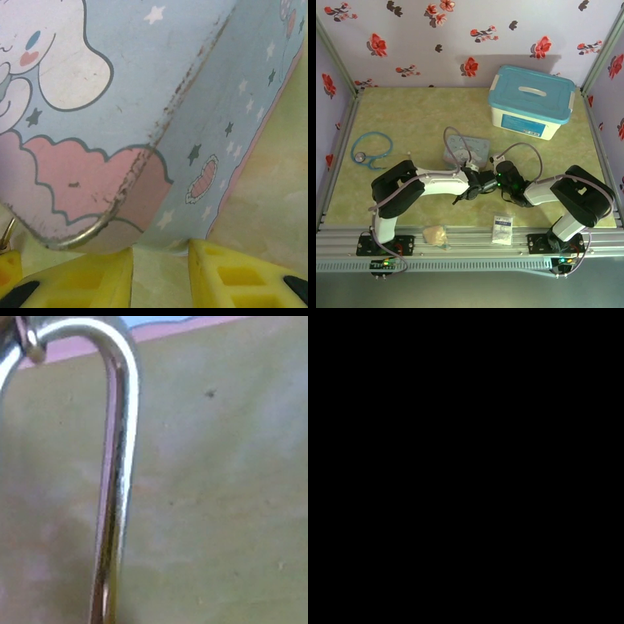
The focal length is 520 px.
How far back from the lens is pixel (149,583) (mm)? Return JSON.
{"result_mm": 95}
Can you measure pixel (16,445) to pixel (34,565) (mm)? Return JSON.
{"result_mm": 24}
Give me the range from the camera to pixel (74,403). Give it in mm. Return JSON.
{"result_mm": 97}
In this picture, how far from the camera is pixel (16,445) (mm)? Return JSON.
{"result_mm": 101}
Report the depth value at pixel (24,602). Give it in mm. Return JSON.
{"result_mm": 102}
